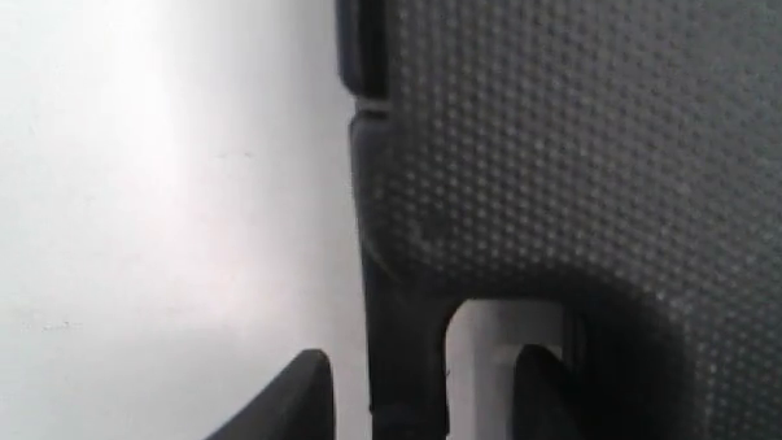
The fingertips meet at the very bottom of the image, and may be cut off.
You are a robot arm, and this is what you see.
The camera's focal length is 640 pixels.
What's the fingertip-to-target distance if the target is the handle bar at (405,399)? Give it in inches. 0.3 in
